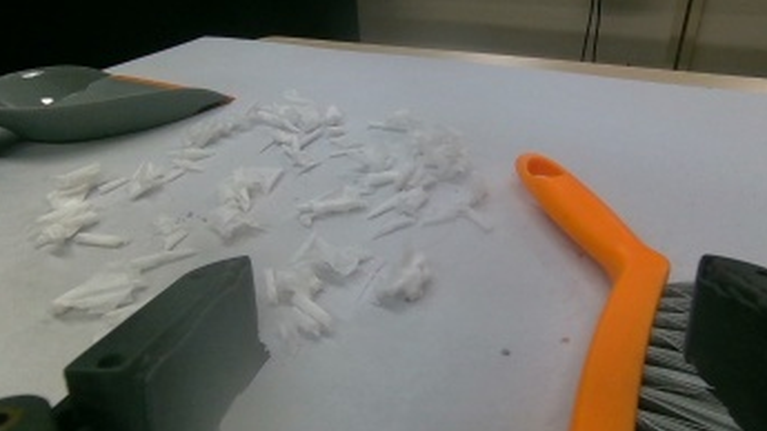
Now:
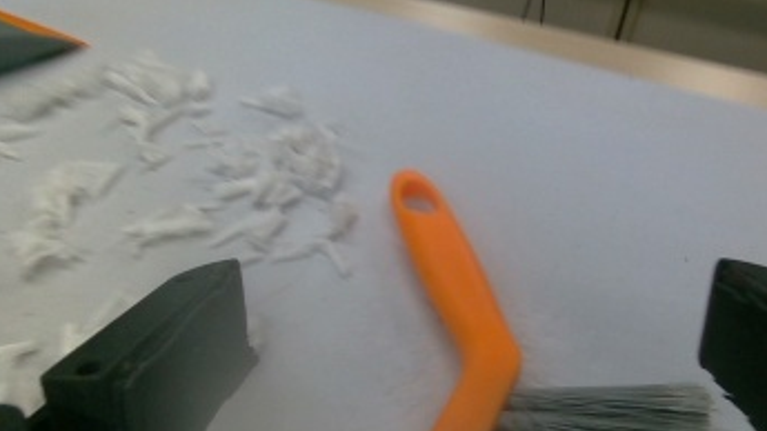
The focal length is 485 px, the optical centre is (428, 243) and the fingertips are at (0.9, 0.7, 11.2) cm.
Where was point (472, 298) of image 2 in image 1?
[609, 234]
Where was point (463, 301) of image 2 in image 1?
[601, 236]
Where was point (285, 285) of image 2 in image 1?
[438, 239]
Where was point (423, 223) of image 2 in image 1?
[553, 184]
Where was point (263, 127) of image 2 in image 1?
[391, 140]
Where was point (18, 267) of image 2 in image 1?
[217, 237]
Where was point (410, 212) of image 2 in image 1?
[539, 177]
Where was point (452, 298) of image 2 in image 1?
[591, 235]
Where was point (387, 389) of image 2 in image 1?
[546, 305]
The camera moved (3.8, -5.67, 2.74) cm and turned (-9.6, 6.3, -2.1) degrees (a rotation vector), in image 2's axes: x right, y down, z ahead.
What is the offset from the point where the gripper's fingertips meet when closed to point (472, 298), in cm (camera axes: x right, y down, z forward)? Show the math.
Same point in image 1: (609, 234)
Lens distortion: small
Without the rotation = (609, 234) rotated by (9.6, -6.3, 2.1) degrees = (554, 159)
Parallax in y = 159 − 298 = -139 px
Pixels from centre = 159 − 243 = -84 px
Depth = (focal length × move down − pixels from centre × move ahead) / parallax = (485 × (-5.67) − (-84) × 2.74) / (-139) = (-2749.95 − (-230.16)) / (-139) = -2519.79 / (-139) = 18.1 cm
Right of the camera = (x − centre x) × depth / focal length = (472 − 428) × 18.1 / 485 = 1.6 cm
Down from the camera = (y − centre y) × depth / focal length = (298 − 243) × 18.1 / 485 = 2.1 cm
From the fingertips = (right, down, depth) − fingertips = (1.6, 2.1, 18.1) − (0.9, 0.7, 11.2) = (0.7, 1.4, 6.9) cm
Between the fingers? no
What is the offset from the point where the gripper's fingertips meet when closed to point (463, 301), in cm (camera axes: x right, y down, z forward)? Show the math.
Same point in image 1: (601, 236)
Lens distortion: small
Without the rotation = (601, 236) rotated by (9.6, -6.3, 2.1) degrees = (547, 161)
Parallax in y = 161 − 301 = -140 px
Pixels from centre = 161 − 243 = -82 px
Depth = (focal length × move down − pixels from centre × move ahead) / parallax = (485 × (-5.67) − (-82) × 2.74) / (-140) = (-2749.95 − (-224.68)) / (-140) = -2525.27 / (-140) = 18.0 cm
Right of the camera = (x − centre x) × depth / focal length = (463 − 428) × 18.0 / 485 = 1.3 cm
Down from the camera = (y − centre y) × depth / focal length = (301 − 243) × 18.0 / 485 = 2.2 cm
From the fingertips = (right, down, depth) − fingertips = (1.3, 2.2, 18.0) − (0.9, 0.7, 11.2) = (0.4, 1.5, 6.8) cm
Between the fingers? no
